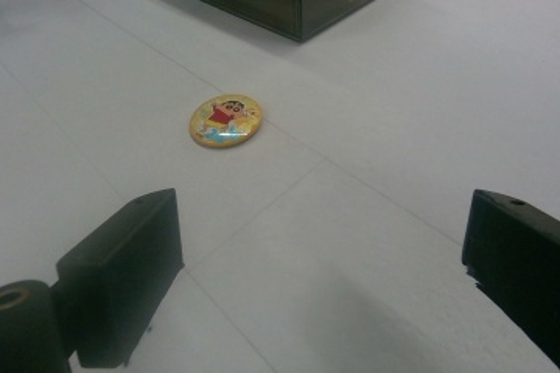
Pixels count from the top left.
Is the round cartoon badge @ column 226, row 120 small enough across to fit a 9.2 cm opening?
Yes

